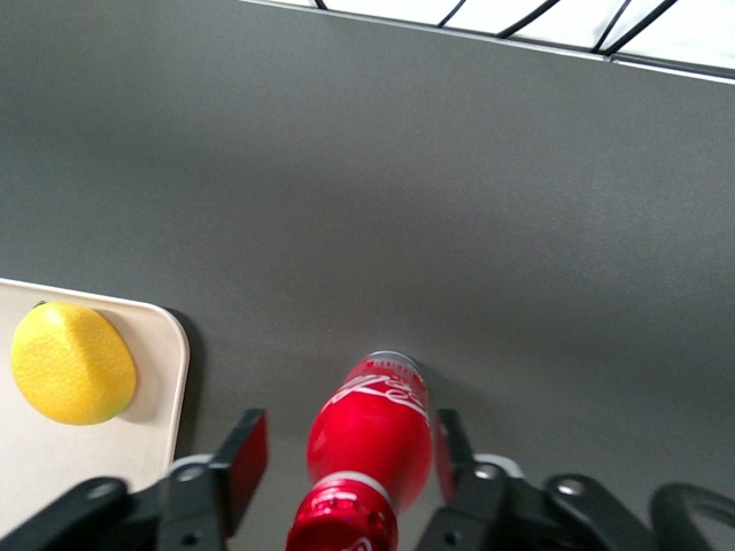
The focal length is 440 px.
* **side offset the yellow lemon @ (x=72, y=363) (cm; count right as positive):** -16.6
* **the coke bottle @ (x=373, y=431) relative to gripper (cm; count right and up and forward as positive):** 1.0, -0.1, -0.1
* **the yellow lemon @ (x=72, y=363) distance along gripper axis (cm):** 10.0
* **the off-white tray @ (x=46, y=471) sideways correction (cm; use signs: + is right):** -21.7
